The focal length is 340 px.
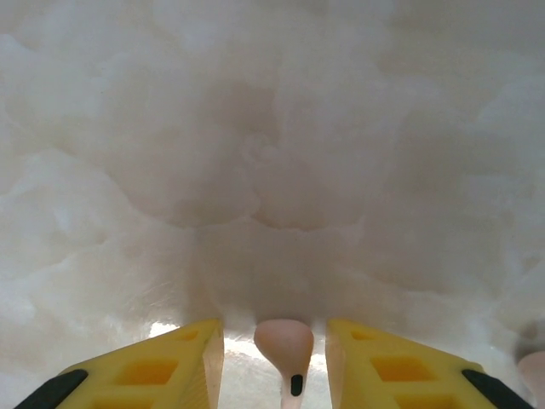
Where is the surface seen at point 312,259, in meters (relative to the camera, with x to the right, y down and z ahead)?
(0.011, 0.014, 0.094)

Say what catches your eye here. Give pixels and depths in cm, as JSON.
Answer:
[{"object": "pale earbud", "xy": [285, 346], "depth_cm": 9.1}, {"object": "counter", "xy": [255, 170], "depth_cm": 9.0}]

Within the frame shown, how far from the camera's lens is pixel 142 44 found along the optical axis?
8.5 cm

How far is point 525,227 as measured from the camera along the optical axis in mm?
89

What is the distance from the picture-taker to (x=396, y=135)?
86 millimetres

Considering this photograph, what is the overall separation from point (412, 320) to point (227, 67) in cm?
8.6

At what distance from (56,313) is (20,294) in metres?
0.012

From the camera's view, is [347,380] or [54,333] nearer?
[347,380]

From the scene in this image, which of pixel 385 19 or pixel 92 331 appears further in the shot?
pixel 92 331

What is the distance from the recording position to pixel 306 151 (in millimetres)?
88

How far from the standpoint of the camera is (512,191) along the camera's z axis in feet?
0.286

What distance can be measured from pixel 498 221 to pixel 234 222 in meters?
0.071

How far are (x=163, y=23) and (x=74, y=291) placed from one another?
0.080 m

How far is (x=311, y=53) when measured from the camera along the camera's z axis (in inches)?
3.26

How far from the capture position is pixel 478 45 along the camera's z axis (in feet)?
0.264

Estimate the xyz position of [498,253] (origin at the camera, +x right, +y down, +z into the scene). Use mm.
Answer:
(62, 12, 91)

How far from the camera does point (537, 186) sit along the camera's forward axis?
0.086 meters
